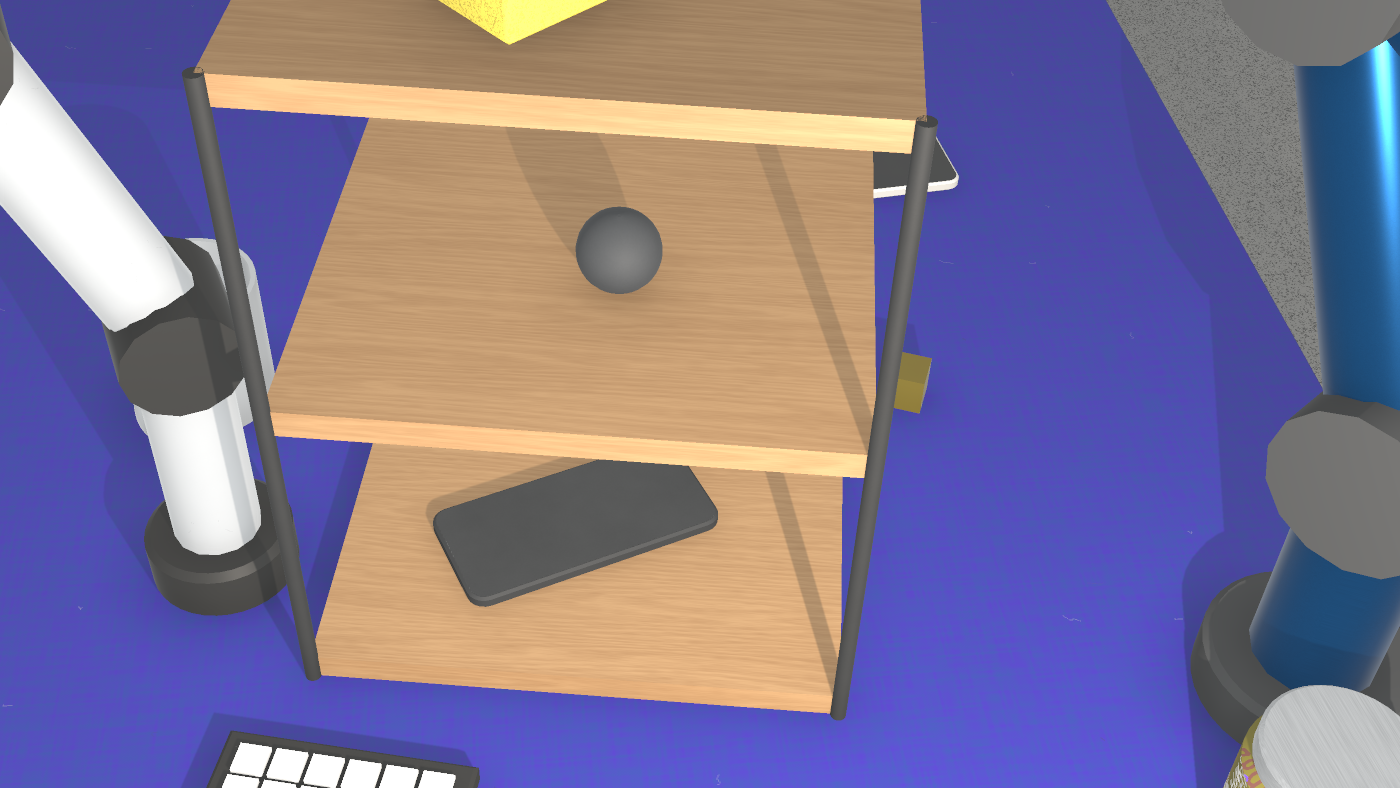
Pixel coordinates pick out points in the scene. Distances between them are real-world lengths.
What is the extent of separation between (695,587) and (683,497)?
6.1cm

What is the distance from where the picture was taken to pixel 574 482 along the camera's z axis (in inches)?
38.86

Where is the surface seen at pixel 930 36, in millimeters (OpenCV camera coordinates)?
(190, -295, 1400)

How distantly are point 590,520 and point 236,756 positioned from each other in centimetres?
23.3

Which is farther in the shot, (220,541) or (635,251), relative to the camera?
(220,541)

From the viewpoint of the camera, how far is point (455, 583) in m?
0.94

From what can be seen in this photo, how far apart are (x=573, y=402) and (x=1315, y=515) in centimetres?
35.1

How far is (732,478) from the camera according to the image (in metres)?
1.00

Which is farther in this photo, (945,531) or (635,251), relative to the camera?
(945,531)

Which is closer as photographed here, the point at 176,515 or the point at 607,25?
the point at 607,25

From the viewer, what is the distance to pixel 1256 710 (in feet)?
2.87

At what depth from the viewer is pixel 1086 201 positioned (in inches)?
48.89

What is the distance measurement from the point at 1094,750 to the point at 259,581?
1.500ft

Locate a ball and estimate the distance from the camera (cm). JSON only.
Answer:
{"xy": [619, 250], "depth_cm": 81.4}

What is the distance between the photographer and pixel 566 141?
93.7cm

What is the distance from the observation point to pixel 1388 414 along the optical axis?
0.75m

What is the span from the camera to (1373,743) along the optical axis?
2.567 ft

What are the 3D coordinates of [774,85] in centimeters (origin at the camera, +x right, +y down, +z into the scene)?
(2.9, -12.0, 65.8)

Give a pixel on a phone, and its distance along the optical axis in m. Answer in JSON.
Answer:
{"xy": [569, 525], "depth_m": 0.963}
